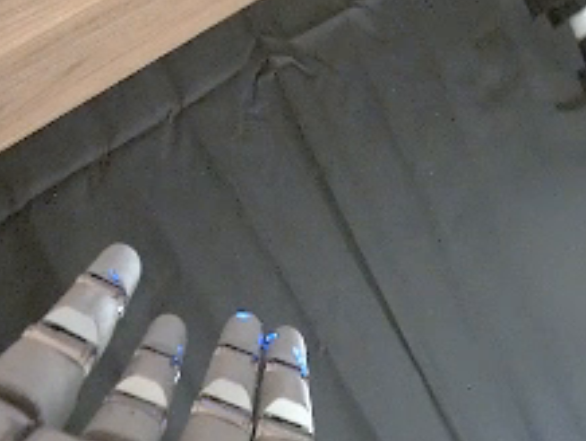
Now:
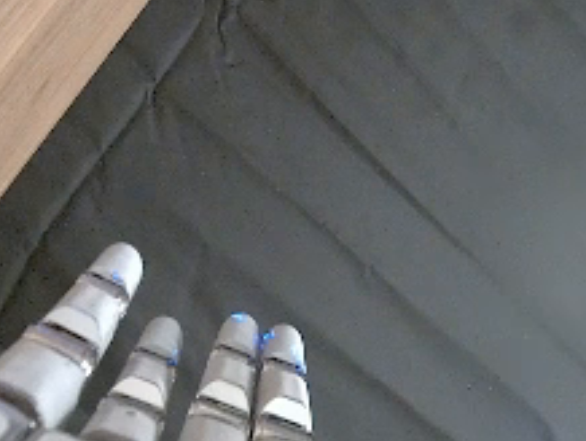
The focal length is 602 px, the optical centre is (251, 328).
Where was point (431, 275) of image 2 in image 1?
[379, 376]
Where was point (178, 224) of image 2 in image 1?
[160, 241]
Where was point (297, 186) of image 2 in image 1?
[281, 248]
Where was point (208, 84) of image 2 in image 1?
[229, 126]
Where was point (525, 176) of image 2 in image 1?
[490, 319]
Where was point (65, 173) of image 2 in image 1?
[71, 153]
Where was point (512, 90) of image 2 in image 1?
[500, 238]
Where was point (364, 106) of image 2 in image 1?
[364, 200]
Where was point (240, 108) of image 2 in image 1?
[252, 159]
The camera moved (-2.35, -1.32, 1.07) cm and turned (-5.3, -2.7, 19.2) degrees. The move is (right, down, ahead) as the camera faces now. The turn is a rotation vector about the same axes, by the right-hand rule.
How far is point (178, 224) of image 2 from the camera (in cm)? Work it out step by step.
In image 1: (160, 241)
Lens distortion: small, but non-square pixels can throw off triangulation
Estimated depth ≈ 61.3 cm
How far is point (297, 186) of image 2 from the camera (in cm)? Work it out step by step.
In image 1: (281, 248)
Lens distortion: small, but non-square pixels can throw off triangulation
Estimated depth ≈ 63.6 cm
